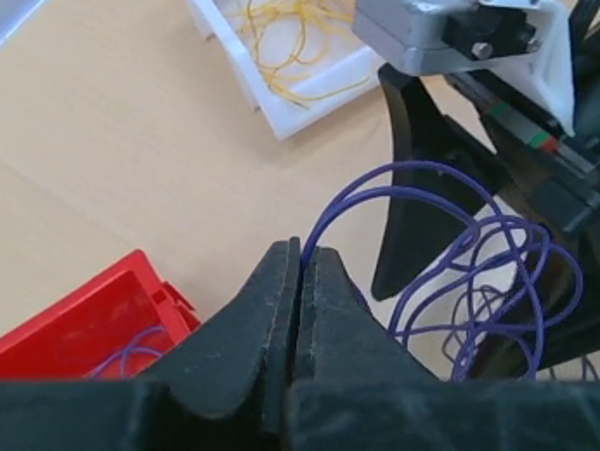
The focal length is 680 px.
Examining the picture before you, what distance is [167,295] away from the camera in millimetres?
377

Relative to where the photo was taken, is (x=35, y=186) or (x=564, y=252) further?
(x=35, y=186)

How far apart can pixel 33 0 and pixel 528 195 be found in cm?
54.3

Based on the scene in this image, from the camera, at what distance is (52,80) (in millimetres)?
569

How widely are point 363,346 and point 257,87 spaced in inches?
15.01

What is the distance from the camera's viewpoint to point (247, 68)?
1.470 ft

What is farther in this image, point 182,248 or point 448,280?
point 182,248

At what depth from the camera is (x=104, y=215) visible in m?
0.50

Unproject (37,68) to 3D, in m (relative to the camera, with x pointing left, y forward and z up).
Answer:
(0.223, 0.579, 0.134)

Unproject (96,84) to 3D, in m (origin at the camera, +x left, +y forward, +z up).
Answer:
(0.167, 0.559, 0.117)

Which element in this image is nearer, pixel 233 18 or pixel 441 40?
pixel 441 40

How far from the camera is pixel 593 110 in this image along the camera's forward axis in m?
0.23

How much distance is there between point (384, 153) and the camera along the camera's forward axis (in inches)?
18.93

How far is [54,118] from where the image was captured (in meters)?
0.55

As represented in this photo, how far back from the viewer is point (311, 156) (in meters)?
0.49

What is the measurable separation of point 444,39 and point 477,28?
0.033 ft

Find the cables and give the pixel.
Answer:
(493, 280)

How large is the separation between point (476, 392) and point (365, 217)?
16.92 inches
